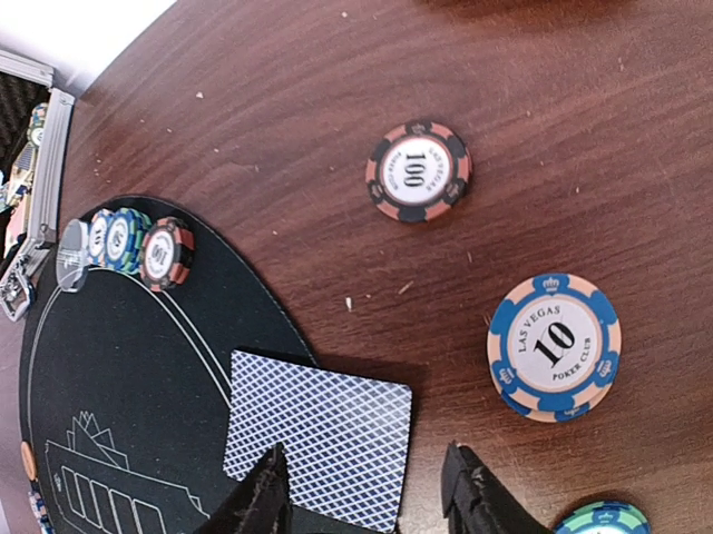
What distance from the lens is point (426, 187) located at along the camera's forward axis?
13.3 cm

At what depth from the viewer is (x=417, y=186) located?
0.14 meters

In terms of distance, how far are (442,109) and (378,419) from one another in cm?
12.4

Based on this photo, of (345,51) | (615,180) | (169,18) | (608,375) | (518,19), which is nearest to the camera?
(608,375)

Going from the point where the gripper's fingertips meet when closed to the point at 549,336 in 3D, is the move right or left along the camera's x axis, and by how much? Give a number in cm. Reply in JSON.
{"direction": "right", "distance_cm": 5.1}

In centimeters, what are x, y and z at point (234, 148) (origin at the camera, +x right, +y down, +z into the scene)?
(-6.8, -6.2, 18.8)

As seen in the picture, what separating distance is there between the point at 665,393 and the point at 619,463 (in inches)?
1.12

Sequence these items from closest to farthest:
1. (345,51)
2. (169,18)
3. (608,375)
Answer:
1. (608,375)
2. (345,51)
3. (169,18)

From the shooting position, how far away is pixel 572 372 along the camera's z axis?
0.09m

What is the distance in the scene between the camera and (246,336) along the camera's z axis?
0.16 metres

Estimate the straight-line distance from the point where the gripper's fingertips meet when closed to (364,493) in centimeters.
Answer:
5.0

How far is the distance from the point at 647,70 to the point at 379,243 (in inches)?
5.27

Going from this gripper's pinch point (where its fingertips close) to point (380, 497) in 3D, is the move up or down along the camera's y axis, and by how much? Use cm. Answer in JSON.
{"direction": "down", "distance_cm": 3.5}

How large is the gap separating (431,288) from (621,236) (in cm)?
7.1

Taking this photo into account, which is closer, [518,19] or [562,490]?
[562,490]

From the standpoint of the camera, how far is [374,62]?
0.16m

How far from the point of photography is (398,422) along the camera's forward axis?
129mm

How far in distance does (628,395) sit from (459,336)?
0.07 m

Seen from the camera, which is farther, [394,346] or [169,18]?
[169,18]

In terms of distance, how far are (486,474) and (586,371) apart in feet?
0.14

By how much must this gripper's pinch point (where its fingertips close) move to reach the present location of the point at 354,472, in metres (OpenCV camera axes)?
(-0.004, 0.026, 0.039)

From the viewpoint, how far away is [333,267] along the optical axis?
0.498ft

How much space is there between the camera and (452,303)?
0.13 m

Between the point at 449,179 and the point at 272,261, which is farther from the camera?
the point at 272,261

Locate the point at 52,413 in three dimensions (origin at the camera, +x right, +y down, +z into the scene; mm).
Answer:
(-292, 141, 254)

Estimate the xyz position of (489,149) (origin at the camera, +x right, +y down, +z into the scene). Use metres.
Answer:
(0.048, -0.043, 0.132)

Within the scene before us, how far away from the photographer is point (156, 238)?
0.19m
